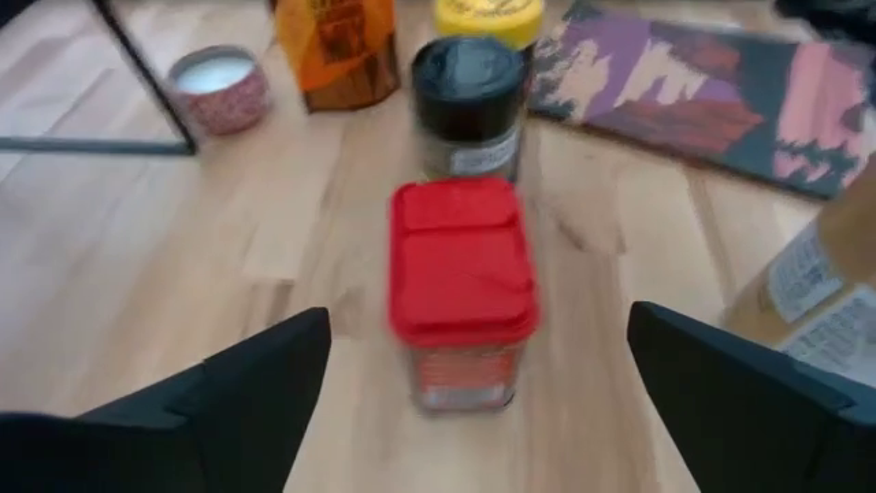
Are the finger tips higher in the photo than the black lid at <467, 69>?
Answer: no
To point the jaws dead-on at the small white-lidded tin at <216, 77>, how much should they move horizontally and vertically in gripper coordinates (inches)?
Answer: 6.4 inches to the left; 2.5 inches up
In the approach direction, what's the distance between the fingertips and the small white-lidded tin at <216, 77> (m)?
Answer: 0.221 meters
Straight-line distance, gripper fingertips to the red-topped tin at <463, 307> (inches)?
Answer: 1.0 inches
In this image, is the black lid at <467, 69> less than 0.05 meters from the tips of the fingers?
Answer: no
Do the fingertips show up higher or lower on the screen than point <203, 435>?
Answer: higher
